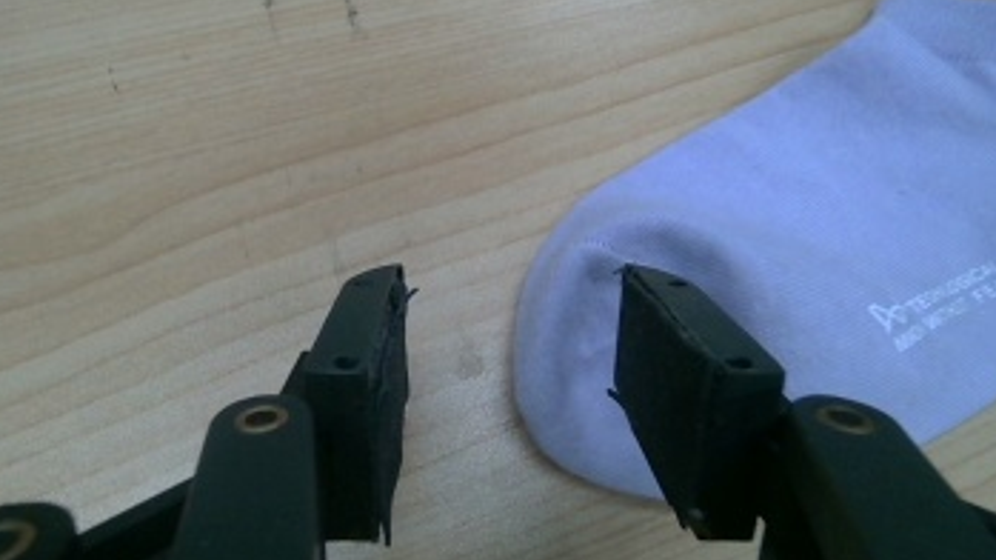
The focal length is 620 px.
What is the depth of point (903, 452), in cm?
6.1
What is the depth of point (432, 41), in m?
0.16
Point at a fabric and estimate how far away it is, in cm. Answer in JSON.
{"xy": [849, 207], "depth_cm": 14.4}
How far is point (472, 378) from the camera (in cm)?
12.7
